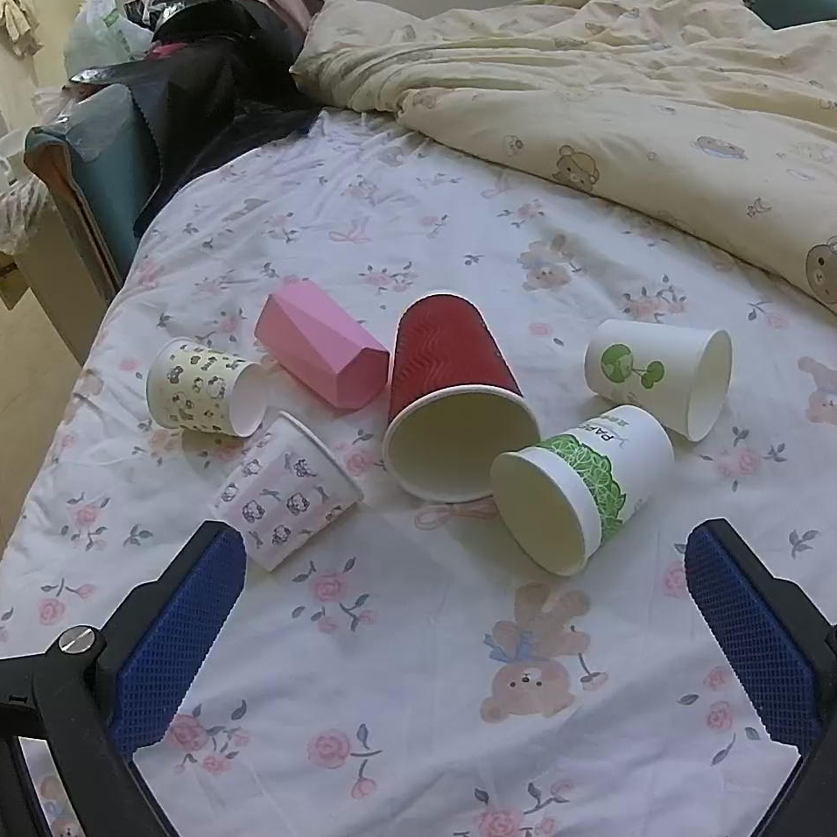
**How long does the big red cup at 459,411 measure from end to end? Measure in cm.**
Around 12.4 cm

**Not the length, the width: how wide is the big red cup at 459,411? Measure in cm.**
Around 7.3 cm

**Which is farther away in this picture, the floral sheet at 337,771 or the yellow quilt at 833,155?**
The yellow quilt

